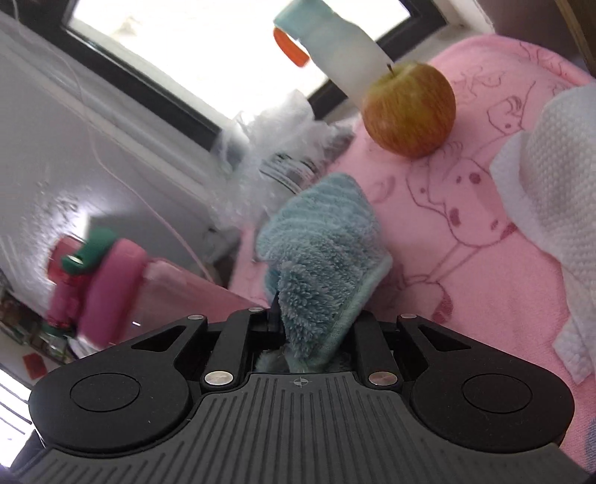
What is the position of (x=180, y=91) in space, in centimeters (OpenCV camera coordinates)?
(-24.3, -28.7, 44.7)

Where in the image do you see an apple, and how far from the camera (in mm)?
(409, 111), 162 mm

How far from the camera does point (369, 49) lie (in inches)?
8.46

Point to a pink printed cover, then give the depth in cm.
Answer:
[465,231], 13.5 cm

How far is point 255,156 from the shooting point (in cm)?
31.4

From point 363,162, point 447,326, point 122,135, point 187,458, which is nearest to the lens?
point 187,458

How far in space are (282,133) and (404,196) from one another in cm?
16.7

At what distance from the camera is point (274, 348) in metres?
0.091

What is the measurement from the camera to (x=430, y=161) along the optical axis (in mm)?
187

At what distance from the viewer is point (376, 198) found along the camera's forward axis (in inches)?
8.67

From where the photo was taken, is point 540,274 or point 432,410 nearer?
point 432,410

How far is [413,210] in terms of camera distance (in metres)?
0.179

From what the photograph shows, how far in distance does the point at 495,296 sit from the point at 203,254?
0.582 metres

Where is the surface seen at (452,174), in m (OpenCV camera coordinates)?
(0.098, -0.043, 0.163)

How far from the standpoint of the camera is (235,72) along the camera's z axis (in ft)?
1.395

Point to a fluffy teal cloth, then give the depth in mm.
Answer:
[324, 260], 97 mm

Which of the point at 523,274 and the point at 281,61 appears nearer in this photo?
the point at 523,274

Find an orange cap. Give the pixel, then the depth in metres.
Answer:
[292, 48], 0.248 metres

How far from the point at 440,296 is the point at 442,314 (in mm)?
10

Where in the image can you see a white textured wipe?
(551, 185)

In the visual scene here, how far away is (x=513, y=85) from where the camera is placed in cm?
14.3
